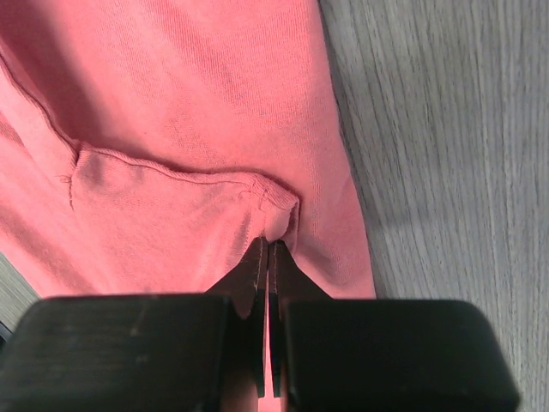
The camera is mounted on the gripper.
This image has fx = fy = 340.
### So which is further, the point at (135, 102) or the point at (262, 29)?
point at (135, 102)

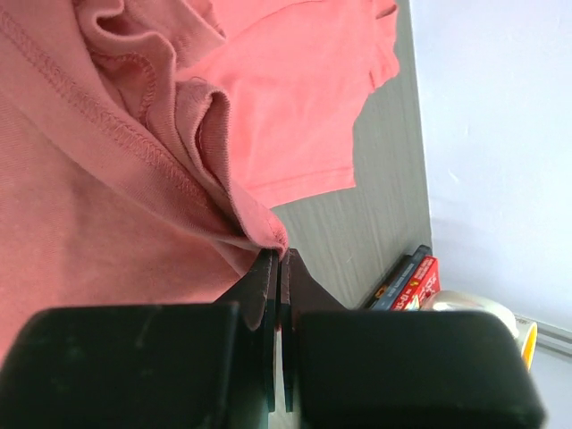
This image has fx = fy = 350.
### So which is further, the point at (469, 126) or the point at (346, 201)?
point at (469, 126)

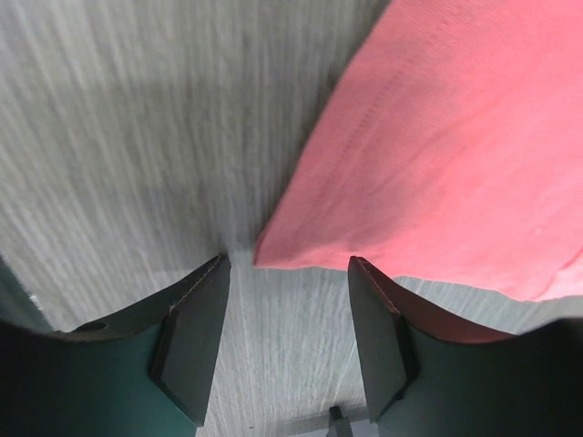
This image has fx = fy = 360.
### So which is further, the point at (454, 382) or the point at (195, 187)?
point at (195, 187)

